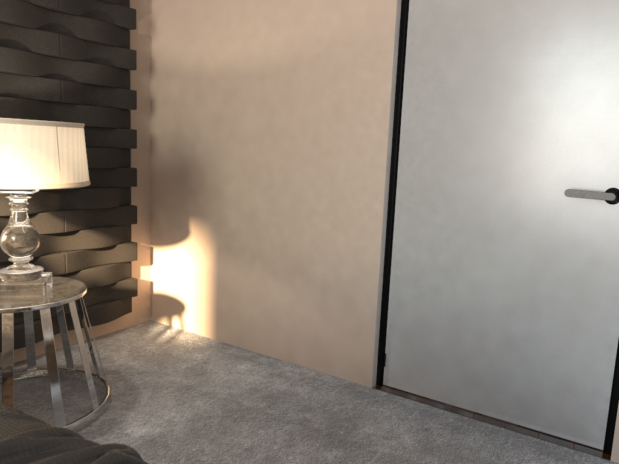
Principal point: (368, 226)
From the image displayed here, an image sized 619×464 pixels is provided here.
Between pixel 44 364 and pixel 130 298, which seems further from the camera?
pixel 130 298

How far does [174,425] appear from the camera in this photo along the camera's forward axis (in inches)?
79.0

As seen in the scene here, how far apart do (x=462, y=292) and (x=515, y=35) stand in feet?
3.39

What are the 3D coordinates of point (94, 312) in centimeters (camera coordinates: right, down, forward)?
(-138, 43, 269)

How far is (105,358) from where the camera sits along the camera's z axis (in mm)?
2556

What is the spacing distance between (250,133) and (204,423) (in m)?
1.34

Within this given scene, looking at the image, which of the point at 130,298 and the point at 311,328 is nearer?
the point at 311,328

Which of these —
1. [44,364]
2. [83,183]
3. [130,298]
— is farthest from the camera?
[130,298]

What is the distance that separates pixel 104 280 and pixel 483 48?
2133 millimetres

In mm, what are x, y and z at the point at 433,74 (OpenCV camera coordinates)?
(268, -627, 2183)

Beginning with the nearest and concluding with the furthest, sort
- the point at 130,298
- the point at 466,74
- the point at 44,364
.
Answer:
the point at 466,74 → the point at 44,364 → the point at 130,298

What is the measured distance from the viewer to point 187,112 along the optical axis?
280cm

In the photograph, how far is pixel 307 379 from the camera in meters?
2.47

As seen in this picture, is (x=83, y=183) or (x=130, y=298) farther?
(x=130, y=298)

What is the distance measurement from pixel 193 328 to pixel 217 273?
0.38 meters

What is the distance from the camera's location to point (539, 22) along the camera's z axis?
1965 mm

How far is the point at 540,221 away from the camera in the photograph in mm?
2039

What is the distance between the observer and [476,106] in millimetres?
2111

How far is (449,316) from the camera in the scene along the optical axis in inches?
88.9

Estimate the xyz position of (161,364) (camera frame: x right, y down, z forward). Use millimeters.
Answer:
(-984, 656, 2528)

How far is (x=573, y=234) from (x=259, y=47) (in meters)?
1.65

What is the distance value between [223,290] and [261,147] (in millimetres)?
794

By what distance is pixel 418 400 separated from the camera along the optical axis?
2.33m
